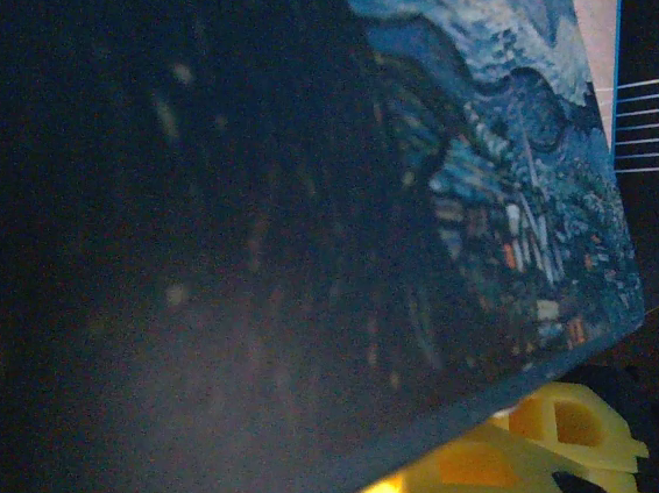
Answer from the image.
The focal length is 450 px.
Q: Point column 654, row 248 nearer to the lens than point column 508, row 485?
A) No
B) Yes
A: A
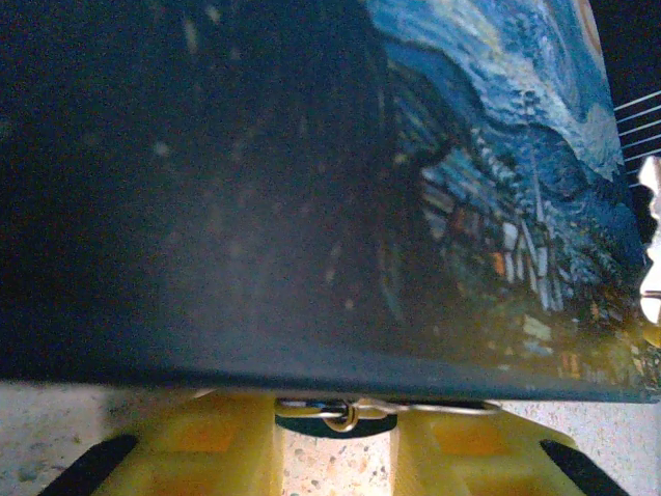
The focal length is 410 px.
Q: Point column 625, row 72 nearer to the lens than point column 423, row 440?
A) Yes
B) No
A: B
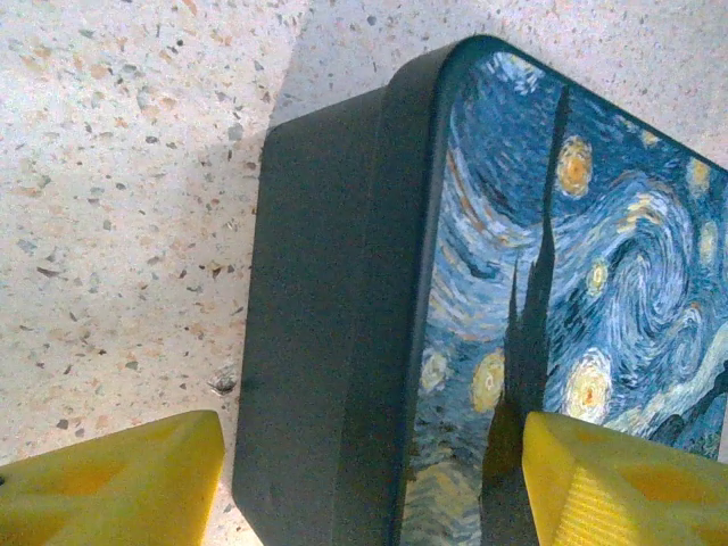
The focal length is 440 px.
Q: Point column 294, row 17 nearer to the lens than point column 120, row 147?
A) Yes
B) No
A: B
